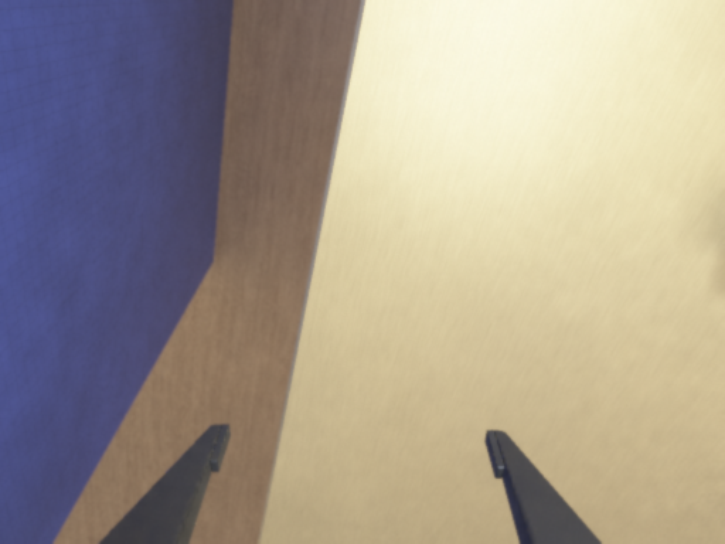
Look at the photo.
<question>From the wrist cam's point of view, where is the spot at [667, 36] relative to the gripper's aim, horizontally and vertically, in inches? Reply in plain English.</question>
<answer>5.3 inches right and 4.2 inches up to line up with the spot at [667, 36].</answer>
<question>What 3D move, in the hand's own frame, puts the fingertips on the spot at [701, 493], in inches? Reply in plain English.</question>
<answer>10.1 inches right, 8.1 inches down and 5.4 inches forward in the gripper frame.</answer>
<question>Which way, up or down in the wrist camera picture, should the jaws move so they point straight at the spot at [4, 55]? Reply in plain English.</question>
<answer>I'd say up.</answer>
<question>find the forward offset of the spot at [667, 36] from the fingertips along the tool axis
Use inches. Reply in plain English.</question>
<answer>Around 5.0 inches to go.</answer>
